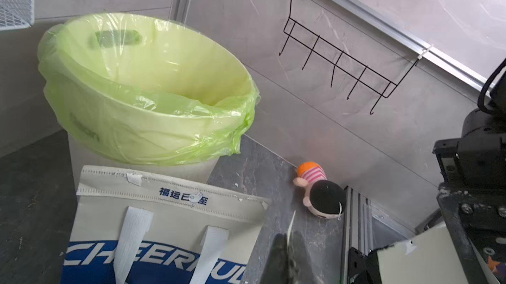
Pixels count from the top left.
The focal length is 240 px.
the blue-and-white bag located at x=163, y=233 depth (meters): 0.272
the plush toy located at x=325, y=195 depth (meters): 0.636
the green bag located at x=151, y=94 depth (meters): 0.269
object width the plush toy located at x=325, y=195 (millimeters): 94
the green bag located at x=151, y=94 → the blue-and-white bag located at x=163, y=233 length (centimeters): 15.1
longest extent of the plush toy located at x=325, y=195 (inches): 6.7
